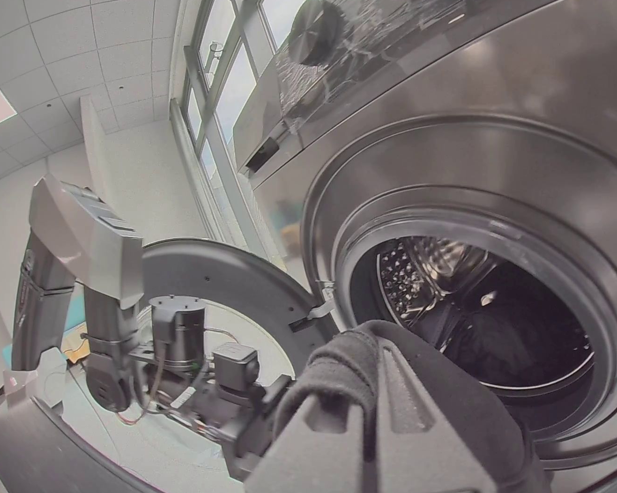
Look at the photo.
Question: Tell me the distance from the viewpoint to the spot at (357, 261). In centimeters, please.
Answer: 27 cm

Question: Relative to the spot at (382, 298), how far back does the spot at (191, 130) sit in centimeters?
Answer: 297 cm

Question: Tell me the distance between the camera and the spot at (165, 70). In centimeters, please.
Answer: 241 cm

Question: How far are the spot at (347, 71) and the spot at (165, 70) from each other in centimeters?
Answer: 355 cm

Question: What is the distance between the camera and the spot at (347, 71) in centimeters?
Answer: 15 cm

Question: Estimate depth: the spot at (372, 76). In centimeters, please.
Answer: 14 cm

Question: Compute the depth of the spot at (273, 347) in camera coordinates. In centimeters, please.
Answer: 37 cm

